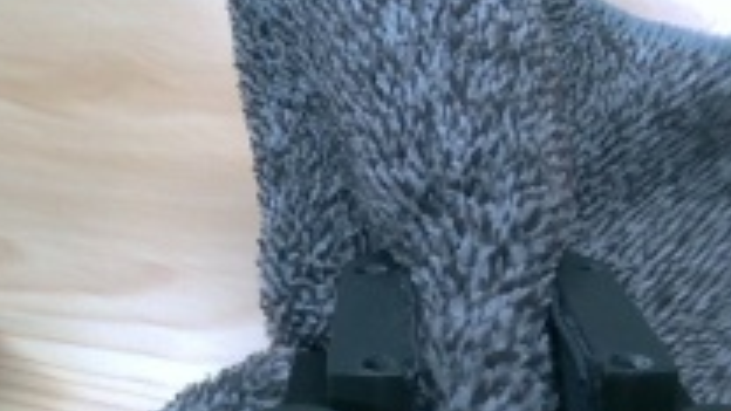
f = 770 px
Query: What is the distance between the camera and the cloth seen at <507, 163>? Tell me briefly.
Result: Approximately 91 millimetres.
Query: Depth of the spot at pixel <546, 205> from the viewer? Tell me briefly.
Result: Looks like 90 millimetres.
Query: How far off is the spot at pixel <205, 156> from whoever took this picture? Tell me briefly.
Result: Approximately 213 millimetres.
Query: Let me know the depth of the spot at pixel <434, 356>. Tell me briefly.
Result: The camera is 83 millimetres from the spot at pixel <434, 356>.
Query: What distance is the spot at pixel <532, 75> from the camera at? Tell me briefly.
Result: It's roughly 95 millimetres from the lens.
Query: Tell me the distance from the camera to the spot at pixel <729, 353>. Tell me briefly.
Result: I'd estimate 123 millimetres.
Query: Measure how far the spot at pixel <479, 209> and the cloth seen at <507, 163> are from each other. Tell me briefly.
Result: Around 7 millimetres.
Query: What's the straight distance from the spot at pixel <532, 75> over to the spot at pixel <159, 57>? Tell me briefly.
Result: The distance is about 172 millimetres.
